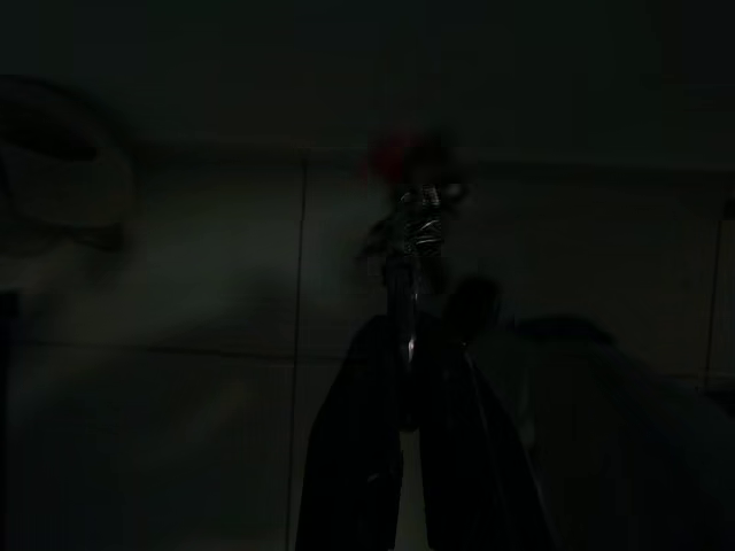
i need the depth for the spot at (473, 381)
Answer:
8.0 cm
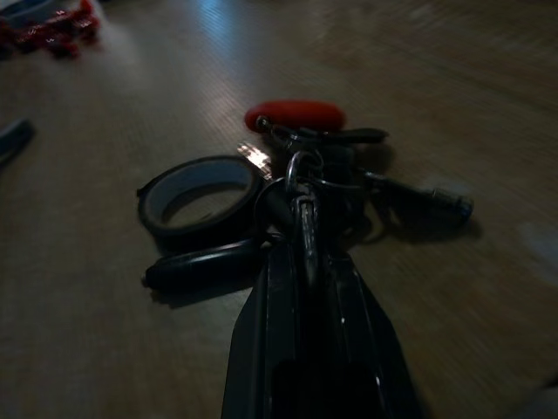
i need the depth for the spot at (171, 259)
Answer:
11.1 cm
